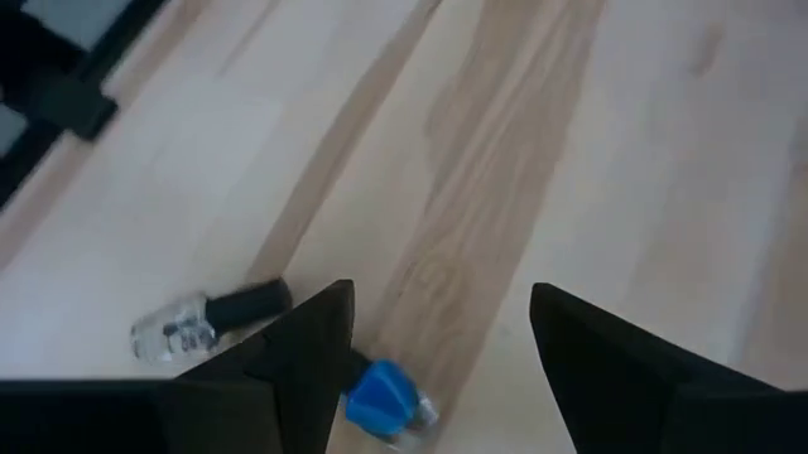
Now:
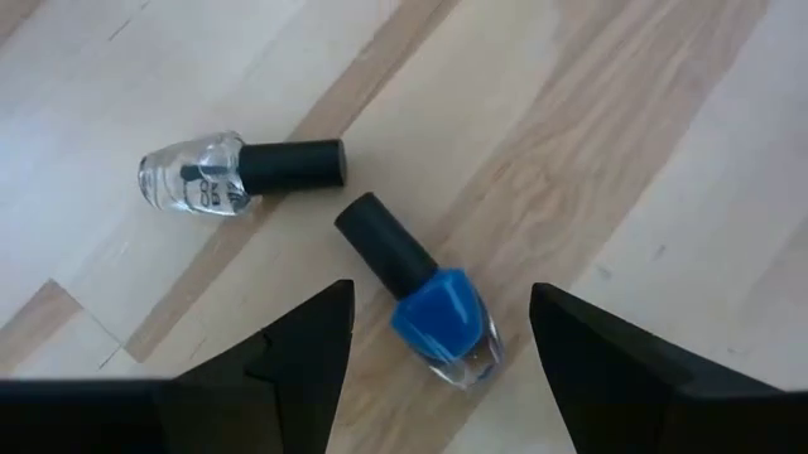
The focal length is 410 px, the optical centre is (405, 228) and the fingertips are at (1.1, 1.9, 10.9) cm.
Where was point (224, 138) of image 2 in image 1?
[193, 297]
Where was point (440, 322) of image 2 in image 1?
[381, 405]
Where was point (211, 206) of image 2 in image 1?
[190, 349]
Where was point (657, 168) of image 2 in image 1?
[522, 249]
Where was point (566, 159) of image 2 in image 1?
[456, 252]
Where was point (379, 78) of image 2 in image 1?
[305, 220]
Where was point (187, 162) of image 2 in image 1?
[167, 321]
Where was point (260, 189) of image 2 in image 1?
[227, 328]
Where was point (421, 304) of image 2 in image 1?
[364, 394]
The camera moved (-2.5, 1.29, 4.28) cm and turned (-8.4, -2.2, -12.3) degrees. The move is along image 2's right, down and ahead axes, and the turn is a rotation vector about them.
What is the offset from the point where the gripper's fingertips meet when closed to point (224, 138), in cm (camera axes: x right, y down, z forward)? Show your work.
In image 1: (193, 297)
Lens distortion: small
Without the rotation = (193, 297) rotated by (8.4, 2.2, 12.3) degrees = (210, 192)
Shift in y = 192 − 138 = 54 px
Pixels from centre = 192 − 228 = -36 px
Depth = (focal length × move down − pixels from centre × move ahead) / shift = (410 × 1.29 − (-36) × 4.28) / 54 = (528.9 − (-154.08)) / 54 = 682.98 / 54 = 12.6 cm
Right of the camera = (x − centre x) × depth / focal length = (224 − 405) × 12.6 / 410 = -5.6 cm
Down from the camera = (y − centre y) × depth / focal length = (138 − 228) × 12.6 / 410 = -2.8 cm
From the fingertips = (right, down, depth) − fingertips = (-5.6, -2.8, 12.6) − (1.1, 1.9, 10.9) = (-6.7, -4.7, 1.7) cm
Would closing now pinch that exact spot? no
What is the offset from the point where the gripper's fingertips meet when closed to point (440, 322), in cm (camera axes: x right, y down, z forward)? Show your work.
In image 1: (381, 405)
Lens distortion: small
Without the rotation = (381, 405) rotated by (8.4, 2.2, 12.3) degrees = (368, 331)
Shift in x = 368 − 440 = -72 px
Pixels from centre = 368 − 405 = -37 px
Depth = (focal length × move right − pixels from centre × move ahead) / shift = (410 × (-2.5) − (-37) × 4.28) / (-72) = (-1025 − (-158.36)) / (-72) = -866.64 / (-72) = 12.0 cm
Right of the camera = (x − centre x) × depth / focal length = (440 − 405) × 12.0 / 410 = 1.0 cm
Down from the camera = (y − centre y) × depth / focal length = (322 − 228) × 12.0 / 410 = 2.8 cm
From the fingertips = (right, down, depth) − fingertips = (1.0, 2.8, 12.0) − (1.1, 1.9, 10.9) = (-0.1, 0.9, 1.1) cm
Would closing now pinch that exact spot? maybe
